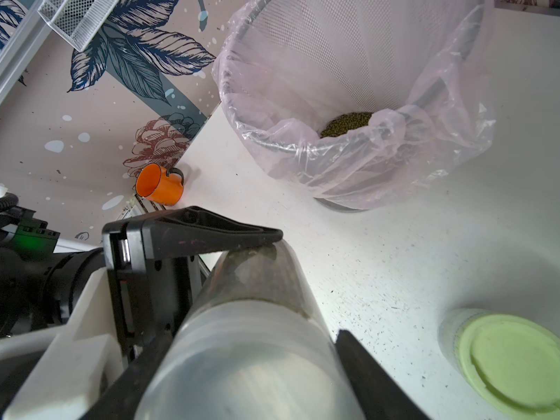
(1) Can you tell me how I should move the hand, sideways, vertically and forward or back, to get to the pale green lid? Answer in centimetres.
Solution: 23.5 cm to the right; 12.2 cm down; 6.6 cm forward
